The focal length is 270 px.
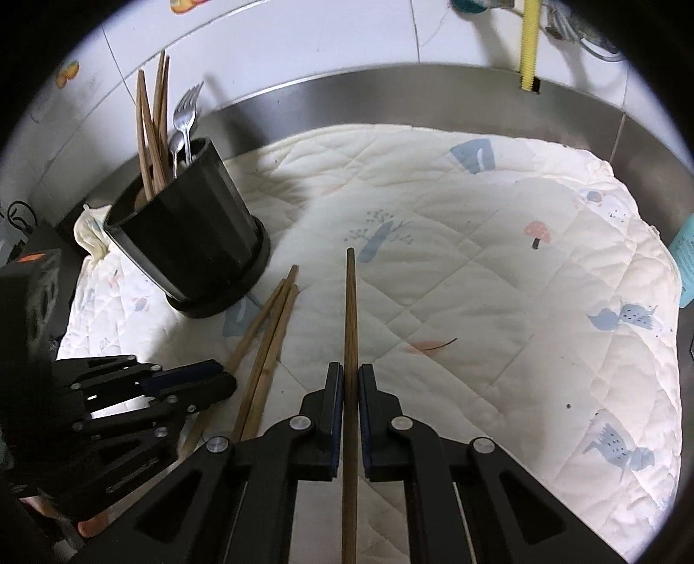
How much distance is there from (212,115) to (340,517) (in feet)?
1.166

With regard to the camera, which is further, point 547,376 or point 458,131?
point 458,131

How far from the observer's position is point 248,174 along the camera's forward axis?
26.2cm

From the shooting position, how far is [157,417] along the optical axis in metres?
0.101

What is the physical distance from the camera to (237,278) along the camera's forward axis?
0.195 metres

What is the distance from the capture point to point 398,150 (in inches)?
8.91

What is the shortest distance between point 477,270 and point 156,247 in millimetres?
219

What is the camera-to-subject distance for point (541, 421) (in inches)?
4.44

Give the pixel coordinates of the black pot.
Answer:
(191, 256)

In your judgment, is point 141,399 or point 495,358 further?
point 141,399

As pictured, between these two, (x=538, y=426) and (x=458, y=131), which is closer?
(x=538, y=426)

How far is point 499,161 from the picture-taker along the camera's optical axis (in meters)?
0.209

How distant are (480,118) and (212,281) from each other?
0.305 meters

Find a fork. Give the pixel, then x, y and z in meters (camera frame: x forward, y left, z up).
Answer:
(188, 117), at (0.152, 0.133, 0.151)

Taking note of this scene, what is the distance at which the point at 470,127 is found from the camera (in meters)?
0.223

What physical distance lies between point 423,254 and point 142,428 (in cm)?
21.1

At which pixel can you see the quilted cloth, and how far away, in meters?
(499,269), 0.171 meters

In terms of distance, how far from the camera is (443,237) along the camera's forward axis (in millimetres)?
194

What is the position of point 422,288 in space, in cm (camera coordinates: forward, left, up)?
(17.6, -5.0, 0.8)

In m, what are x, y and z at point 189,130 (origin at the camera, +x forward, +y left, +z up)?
(0.157, 0.130, 0.138)
